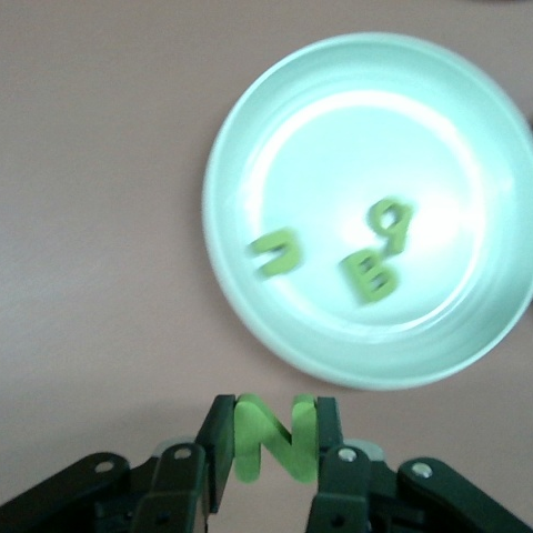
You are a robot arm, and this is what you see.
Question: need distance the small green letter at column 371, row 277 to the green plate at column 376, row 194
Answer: 0.052 meters.

